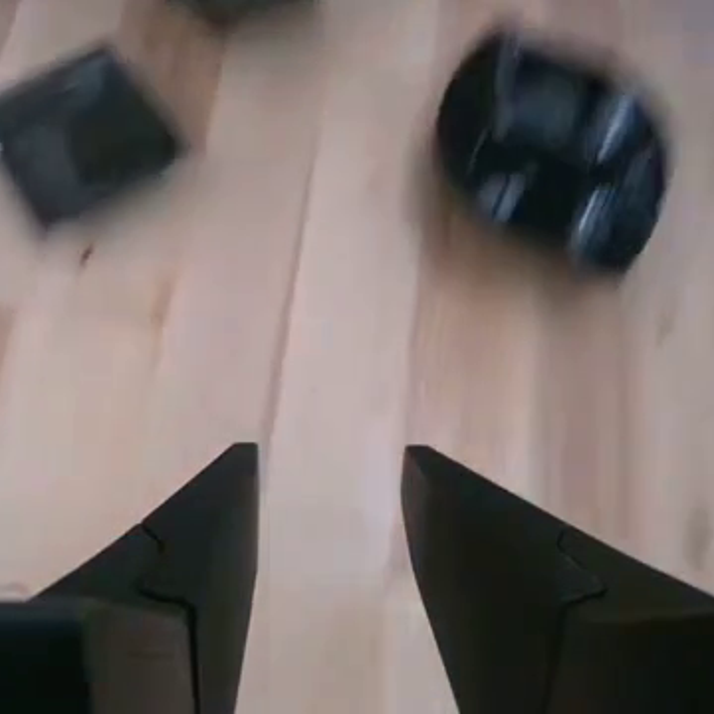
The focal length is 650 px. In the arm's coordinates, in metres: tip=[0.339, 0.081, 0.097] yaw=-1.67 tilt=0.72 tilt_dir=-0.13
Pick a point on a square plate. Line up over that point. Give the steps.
Square plate: pixel (76, 129)
Spot straight below the gripper: (295, 538)
Gap right in the image ≈ -0.083 m
Gap up in the image ≈ 0.147 m
Image right, in the arm's axes = (cos(yaw), sin(yaw)) = (cos(-1.67), sin(-1.67)) = (-0.099, -0.995)
Image up, in the arm's axes = (-sin(yaw), cos(yaw)) = (0.995, -0.099)
Move = gap right * image right + gap up * image up = -0.083 * (-0.099, -0.995) + 0.147 * (0.995, -0.099) = (0.154, 0.068) m
Target = tip + move = (0.339, 0.081) + (0.154, 0.068) = (0.493, 0.149) m
Length of the move = sqrt(0.154^2 + 0.068^2) = 0.168 m
Already lined up (within 0.02 m)? 0.168 >= 0.02, so no
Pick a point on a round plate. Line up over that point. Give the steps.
Round plate: pixel (552, 147)
Spot straight below the gripper: (295, 538)
Gap right in the image ≈ 0.095 m
Gap up in the image ≈ 0.139 m
Image right, in the arm's axes = (cos(yaw), sin(yaw)) = (cos(-1.67), sin(-1.67)) = (-0.099, -0.995)
Image up, in the arm's axes = (-sin(yaw), cos(yaw)) = (0.995, -0.099)
Move = gap right * image right + gap up * image up = 0.095 * (-0.099, -0.995) + 0.139 * (0.995, -0.099) = (0.129, -0.108) m
Target = tip + move = (0.339, 0.081) + (0.129, -0.108) = (0.468, -0.027) m
Length of the move = sqrt(0.129^2 + (-0.108)^2) = 0.168 m
Already lined up (within 0.02 m)? 0.168 >= 0.02, so no
